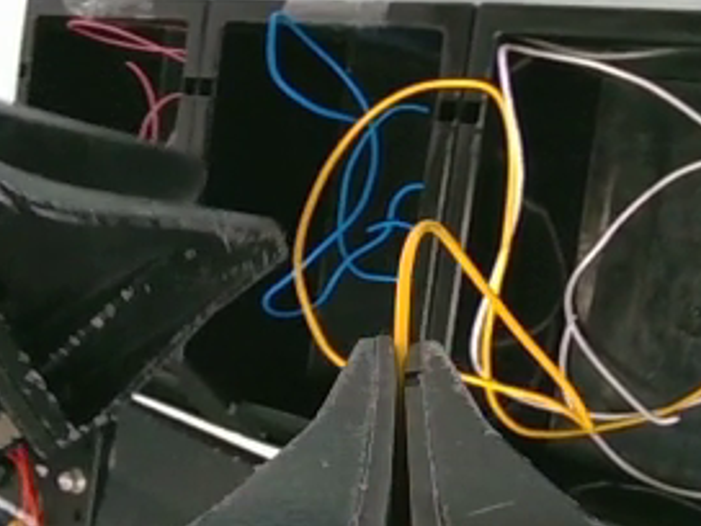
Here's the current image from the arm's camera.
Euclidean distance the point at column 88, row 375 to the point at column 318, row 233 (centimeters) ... 18.9
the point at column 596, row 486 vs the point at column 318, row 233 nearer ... point at column 596, row 486
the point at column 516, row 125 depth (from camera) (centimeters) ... 31.8
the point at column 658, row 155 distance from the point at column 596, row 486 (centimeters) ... 12.0
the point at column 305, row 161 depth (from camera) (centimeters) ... 42.9
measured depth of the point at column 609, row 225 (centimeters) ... 36.7
